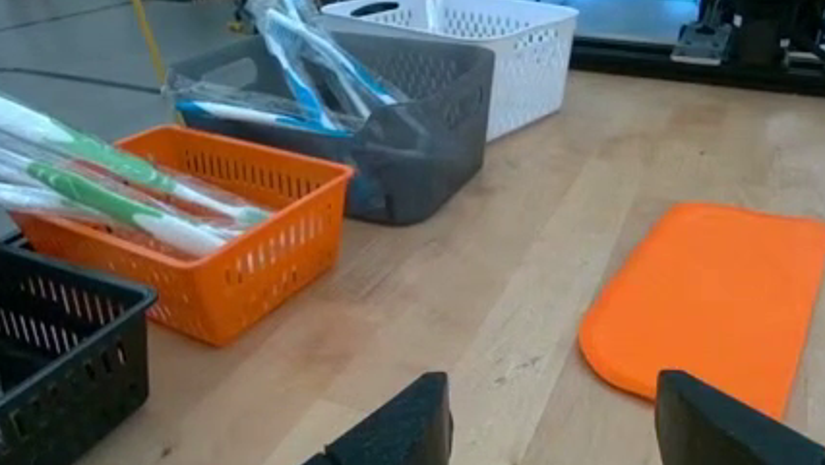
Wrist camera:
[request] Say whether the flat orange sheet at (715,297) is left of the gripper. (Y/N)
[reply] N.
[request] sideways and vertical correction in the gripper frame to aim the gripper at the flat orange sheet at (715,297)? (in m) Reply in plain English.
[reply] The alignment correction needed for the flat orange sheet at (715,297) in gripper coordinates is 0.11 metres right and 0.06 metres down.
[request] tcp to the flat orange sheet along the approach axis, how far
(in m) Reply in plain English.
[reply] Moving straight along its axis, the tool tip reaches the level of the flat orange sheet after 0.21 metres.
